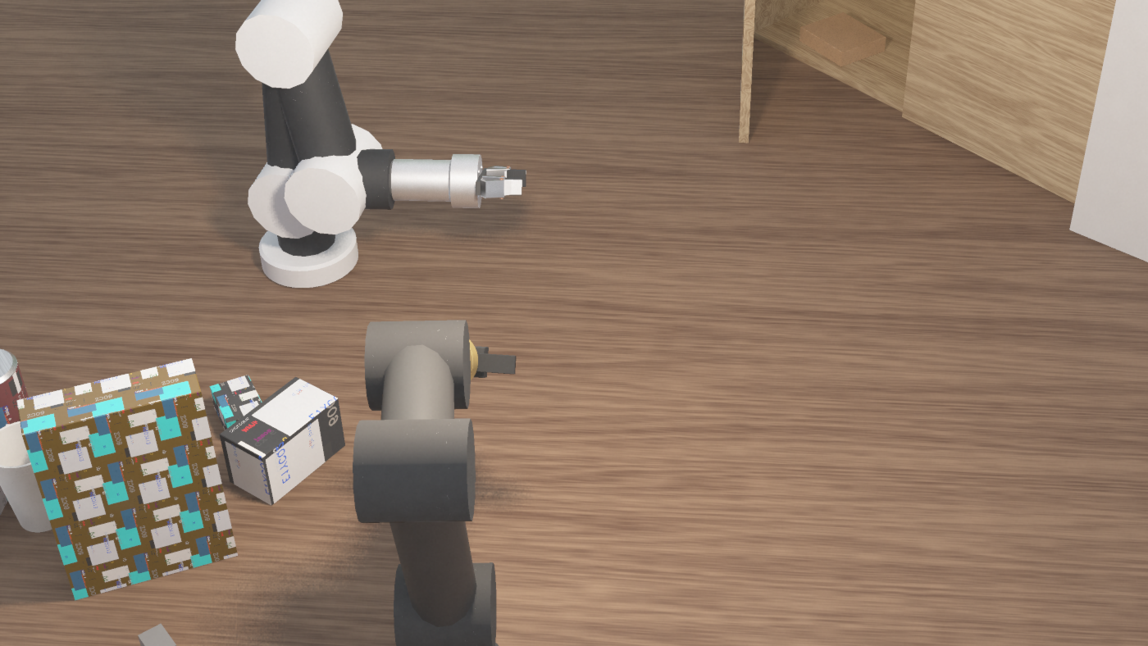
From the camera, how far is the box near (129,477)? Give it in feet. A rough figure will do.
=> Around 5 ft.
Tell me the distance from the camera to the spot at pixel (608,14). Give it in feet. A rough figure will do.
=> Around 9 ft.
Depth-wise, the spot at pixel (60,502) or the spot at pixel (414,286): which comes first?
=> The spot at pixel (60,502).
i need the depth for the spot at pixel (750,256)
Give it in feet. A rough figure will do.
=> Around 7 ft.
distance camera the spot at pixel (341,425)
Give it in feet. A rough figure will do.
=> Around 6 ft.
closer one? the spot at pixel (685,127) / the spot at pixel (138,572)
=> The spot at pixel (138,572).
